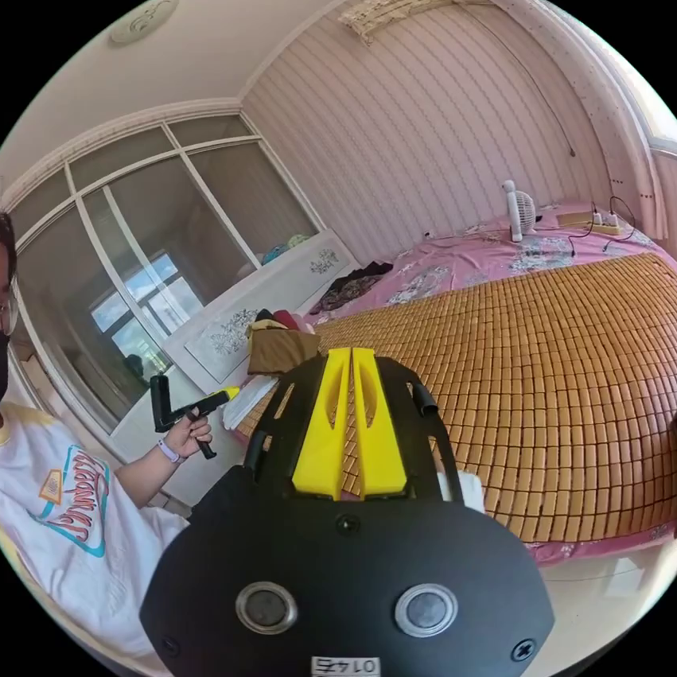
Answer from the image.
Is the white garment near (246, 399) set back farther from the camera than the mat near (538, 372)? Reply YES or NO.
YES.
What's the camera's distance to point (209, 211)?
1444 millimeters.
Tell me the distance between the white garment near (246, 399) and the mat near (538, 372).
1148 millimeters.
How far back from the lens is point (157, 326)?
1151 millimeters.
